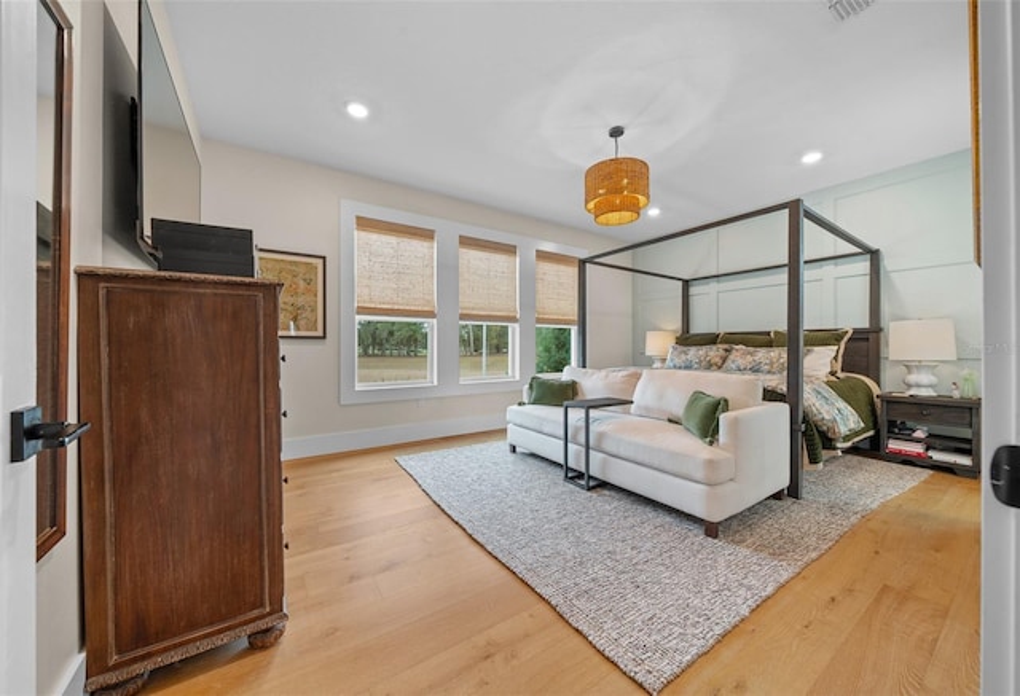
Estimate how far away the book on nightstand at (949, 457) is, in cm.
300.3
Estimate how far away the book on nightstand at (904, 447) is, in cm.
321.1
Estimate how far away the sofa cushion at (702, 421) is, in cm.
222.5
